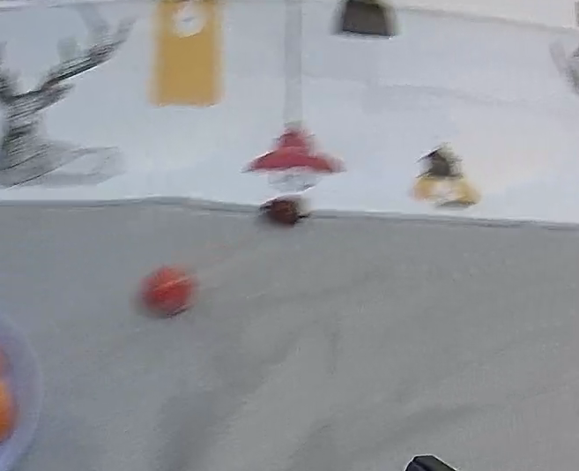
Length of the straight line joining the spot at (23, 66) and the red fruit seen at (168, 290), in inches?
13 in
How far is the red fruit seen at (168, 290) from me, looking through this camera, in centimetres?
42 cm
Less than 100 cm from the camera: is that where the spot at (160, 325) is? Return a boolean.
true
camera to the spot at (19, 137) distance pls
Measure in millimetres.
570 mm
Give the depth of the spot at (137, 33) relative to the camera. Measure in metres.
0.59 m
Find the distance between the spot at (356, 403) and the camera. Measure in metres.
0.36 m
